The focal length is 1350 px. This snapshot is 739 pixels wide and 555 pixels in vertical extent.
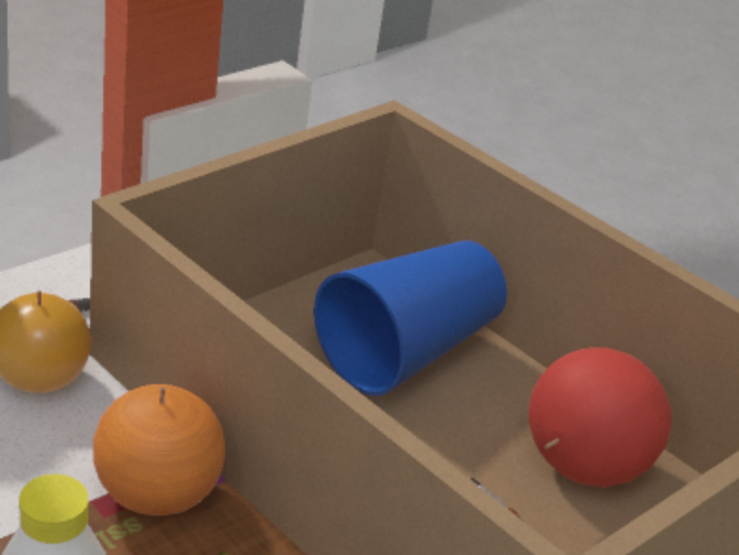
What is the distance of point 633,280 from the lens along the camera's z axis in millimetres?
852

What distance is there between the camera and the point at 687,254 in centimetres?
286.4

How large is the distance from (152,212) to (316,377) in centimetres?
19.8

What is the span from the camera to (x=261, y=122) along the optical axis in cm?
229.6

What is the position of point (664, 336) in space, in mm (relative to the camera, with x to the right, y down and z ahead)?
(180, 36, 848)

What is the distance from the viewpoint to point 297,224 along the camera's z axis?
945 millimetres

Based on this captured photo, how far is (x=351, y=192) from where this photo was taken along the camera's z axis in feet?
3.186

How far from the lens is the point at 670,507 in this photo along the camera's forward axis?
656 mm

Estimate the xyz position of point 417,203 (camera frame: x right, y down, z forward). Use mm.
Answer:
(34, -53, 972)

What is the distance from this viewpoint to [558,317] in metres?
0.907

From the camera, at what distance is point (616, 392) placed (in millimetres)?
789

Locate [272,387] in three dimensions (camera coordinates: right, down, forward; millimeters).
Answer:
(-52, 60, 729)

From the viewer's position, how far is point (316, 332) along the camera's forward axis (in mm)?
927
